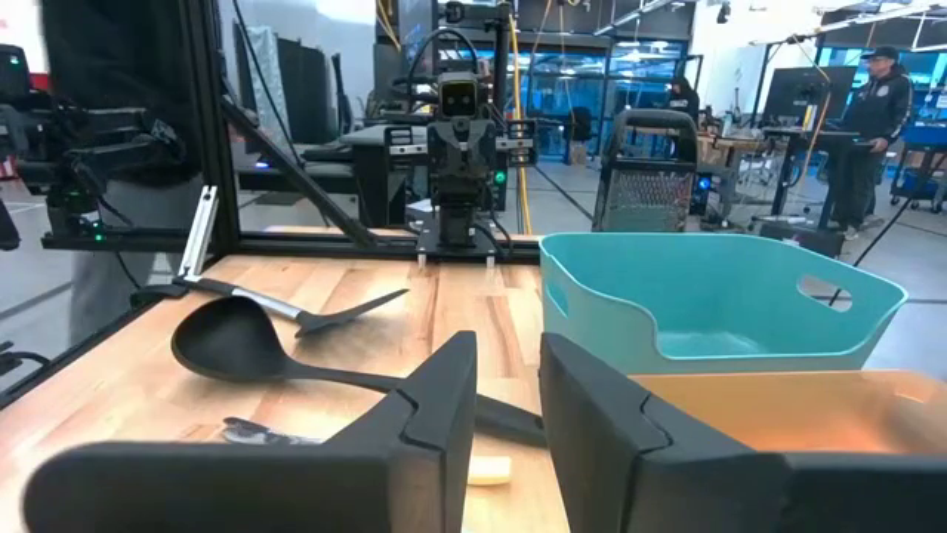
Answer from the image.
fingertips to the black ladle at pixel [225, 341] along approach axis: 0.275 m
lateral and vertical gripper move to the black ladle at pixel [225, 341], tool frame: left by 0.225 m and down by 0.150 m
